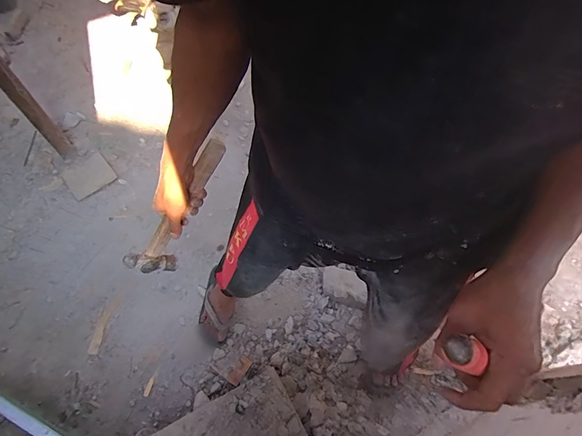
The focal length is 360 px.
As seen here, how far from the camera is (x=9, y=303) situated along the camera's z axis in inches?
45.60

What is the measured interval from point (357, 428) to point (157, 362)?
0.617 m

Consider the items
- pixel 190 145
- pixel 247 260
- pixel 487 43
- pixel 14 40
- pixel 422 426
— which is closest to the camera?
pixel 487 43

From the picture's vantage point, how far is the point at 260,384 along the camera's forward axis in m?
0.989

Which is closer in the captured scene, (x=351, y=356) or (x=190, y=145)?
(x=190, y=145)

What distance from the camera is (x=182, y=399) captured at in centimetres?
107.9

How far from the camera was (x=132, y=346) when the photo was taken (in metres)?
1.126

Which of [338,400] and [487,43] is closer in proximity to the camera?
[487,43]

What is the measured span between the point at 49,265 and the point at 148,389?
57.1cm

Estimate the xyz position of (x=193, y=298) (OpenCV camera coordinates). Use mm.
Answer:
(-334, 274, 1202)

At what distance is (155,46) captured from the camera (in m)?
1.511

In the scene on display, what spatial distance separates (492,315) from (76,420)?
45.87 inches

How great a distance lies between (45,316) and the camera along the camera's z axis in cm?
114.3

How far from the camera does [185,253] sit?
1.265 metres

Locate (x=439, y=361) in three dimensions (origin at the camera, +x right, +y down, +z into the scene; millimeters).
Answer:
(424, 418, 1097)

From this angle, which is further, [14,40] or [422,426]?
[14,40]

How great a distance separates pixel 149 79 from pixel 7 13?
0.778 meters

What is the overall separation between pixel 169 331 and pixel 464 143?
106.0cm

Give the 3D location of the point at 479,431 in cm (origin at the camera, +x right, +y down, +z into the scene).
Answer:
(42.6, 48.9, 87.3)

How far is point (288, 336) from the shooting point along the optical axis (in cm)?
116.6

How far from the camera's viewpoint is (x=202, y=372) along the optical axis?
1.112 metres

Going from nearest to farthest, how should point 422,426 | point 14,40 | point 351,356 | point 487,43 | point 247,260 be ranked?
point 487,43, point 247,260, point 422,426, point 351,356, point 14,40

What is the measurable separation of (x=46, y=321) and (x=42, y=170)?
609mm
